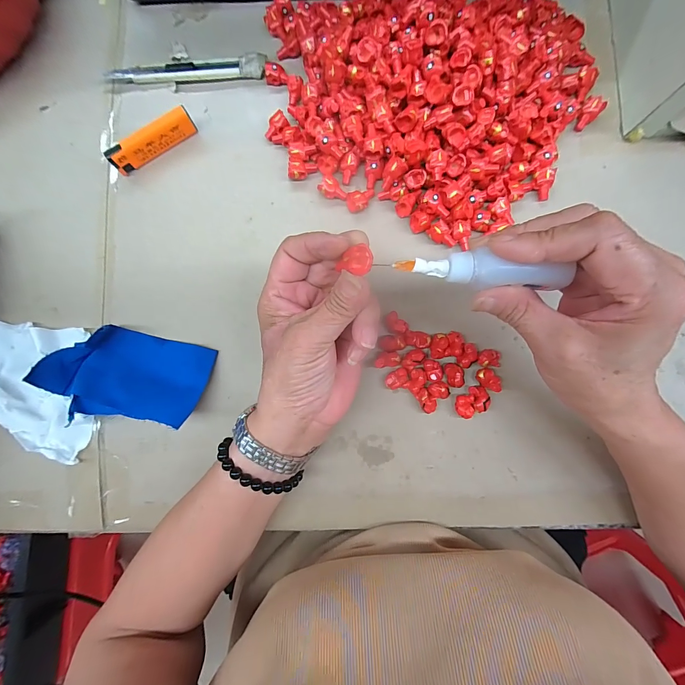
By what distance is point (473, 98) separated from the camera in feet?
0.852

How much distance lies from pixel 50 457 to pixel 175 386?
0.405 ft

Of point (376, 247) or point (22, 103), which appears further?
point (22, 103)

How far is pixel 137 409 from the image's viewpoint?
249mm

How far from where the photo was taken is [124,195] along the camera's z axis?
30.6 centimetres

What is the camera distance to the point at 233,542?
0.236 metres

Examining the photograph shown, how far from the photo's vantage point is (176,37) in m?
0.321

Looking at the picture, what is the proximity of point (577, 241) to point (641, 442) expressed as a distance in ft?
0.410

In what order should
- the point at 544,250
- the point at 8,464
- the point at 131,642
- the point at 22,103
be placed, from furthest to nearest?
1. the point at 22,103
2. the point at 8,464
3. the point at 131,642
4. the point at 544,250

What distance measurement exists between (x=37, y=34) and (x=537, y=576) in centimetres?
66.6

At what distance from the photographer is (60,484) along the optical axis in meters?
0.283

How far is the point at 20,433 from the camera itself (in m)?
0.285

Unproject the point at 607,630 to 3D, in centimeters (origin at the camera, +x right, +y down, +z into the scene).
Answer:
(15.4, 16.8, 19.1)

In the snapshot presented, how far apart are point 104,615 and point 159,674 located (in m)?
0.061

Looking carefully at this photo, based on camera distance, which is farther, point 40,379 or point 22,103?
point 22,103

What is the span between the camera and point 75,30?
33.9 cm

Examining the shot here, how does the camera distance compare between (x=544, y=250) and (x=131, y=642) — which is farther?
(x=131, y=642)

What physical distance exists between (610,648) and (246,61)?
513 millimetres

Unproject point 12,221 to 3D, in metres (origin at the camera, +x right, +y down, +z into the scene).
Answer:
(-0.307, -0.112, 0.305)

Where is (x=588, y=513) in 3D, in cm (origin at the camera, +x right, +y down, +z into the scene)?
(20.0, 13.9, 26.7)

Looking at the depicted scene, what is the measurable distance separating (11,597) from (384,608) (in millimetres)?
554

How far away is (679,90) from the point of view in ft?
0.786

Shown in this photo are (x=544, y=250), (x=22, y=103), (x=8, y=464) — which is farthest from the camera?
(x=22, y=103)
